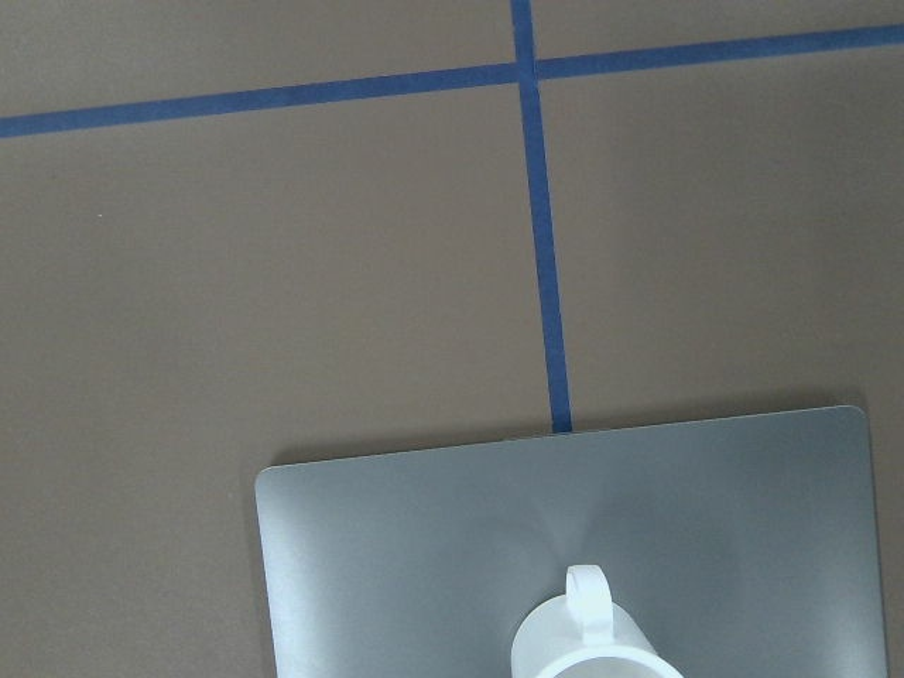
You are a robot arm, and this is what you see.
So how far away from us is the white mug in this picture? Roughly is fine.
277 mm

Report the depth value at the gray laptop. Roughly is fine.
333 mm

